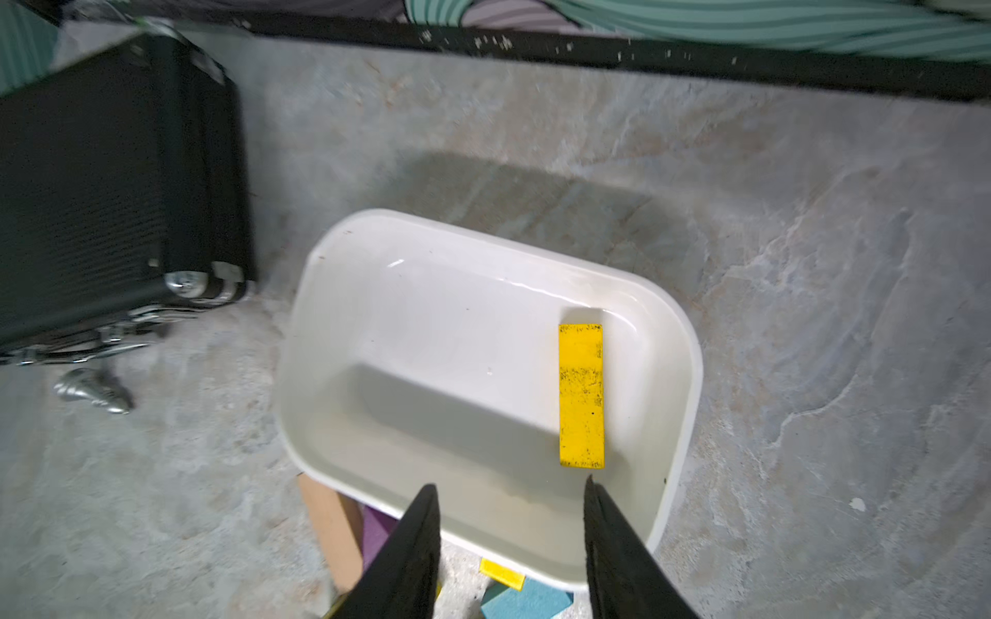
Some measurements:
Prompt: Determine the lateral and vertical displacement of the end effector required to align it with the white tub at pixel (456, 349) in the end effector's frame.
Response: Move 39 millimeters left and 62 millimeters down.

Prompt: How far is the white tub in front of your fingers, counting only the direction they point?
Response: Approximately 167 millimeters.

